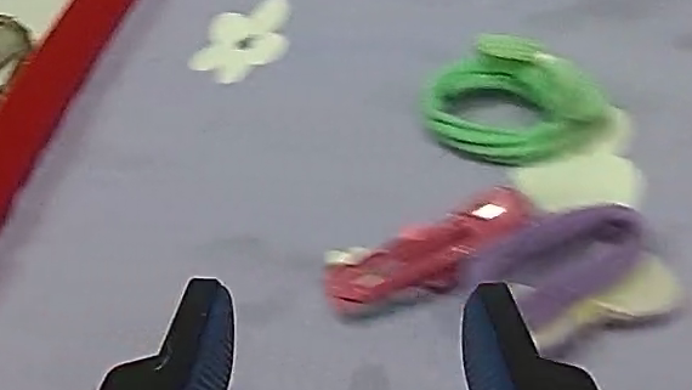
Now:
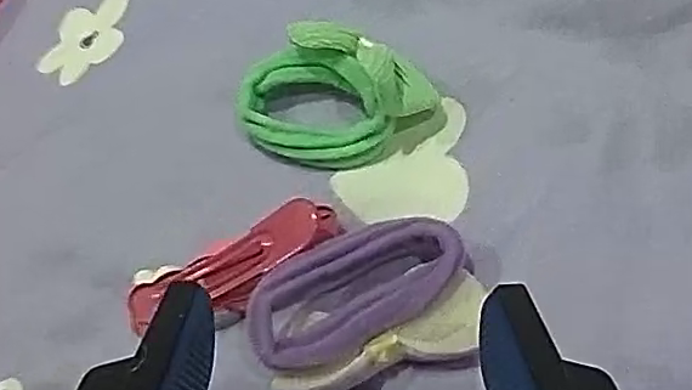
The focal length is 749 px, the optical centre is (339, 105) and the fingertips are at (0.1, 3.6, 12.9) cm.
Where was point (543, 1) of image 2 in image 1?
out of view
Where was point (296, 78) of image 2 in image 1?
[481, 84]
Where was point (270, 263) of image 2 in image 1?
[472, 244]
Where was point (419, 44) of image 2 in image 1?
[588, 59]
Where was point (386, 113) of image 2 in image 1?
[568, 117]
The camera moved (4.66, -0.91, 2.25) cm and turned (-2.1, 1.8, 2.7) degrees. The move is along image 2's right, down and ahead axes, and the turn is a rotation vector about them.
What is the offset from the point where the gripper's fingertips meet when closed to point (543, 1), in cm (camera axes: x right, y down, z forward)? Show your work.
Same point in image 1: out of view, so can't triangulate
Depth by eye ~ 18.9 cm
Right of the camera ~ 5.3 cm
Down from the camera ~ -2.7 cm
From the fingertips = (right, down, depth) - fingertips = (5.3, -2.7, 18.9) - (0.1, 3.6, 12.9) = (5.2, -6.3, 6.0) cm
Between the fingers? no
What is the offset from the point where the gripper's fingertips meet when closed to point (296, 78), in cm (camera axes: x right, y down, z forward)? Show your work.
Same point in image 1: (481, 84)
Lens distortion: small
Without the rotation = (481, 84) rotated by (2.1, -1.8, -2.7) degrees = (455, 51)
Parallax in x = 455 - 296 = 159 px
Pixels from centre = 455 - 339 = 116 px
Depth = (focal length * move right - pixels from centre * move ahead) / parallax = (749 * 4.66 - 116 * 2.25) / 159 = (3490.34 - 261) / 159 = 3229.34 / 159 = 20.3 cm
Right of the camera = (x - centre x) * depth / focal length = (296 - 339) * 20.3 / 749 = -1.2 cm
Down from the camera = (y - centre y) * depth / focal length = (78 - 105) * 20.3 / 749 = -0.7 cm
From the fingertips = (right, down, depth) - fingertips = (-1.2, -0.7, 20.3) - (0.1, 3.6, 12.9) = (-1.3, -4.3, 7.4) cm
Between the fingers? no
